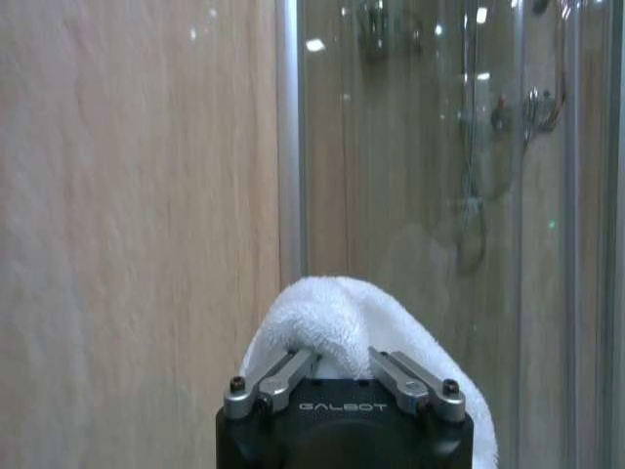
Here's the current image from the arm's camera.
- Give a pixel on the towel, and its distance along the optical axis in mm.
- x=342, y=314, 167 millimeters
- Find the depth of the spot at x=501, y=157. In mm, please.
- 487 millimeters.
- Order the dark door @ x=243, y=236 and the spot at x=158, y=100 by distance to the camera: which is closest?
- Not in view.
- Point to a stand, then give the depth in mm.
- No stand in view.
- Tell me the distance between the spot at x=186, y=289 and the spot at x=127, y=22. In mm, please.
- 211 millimeters.
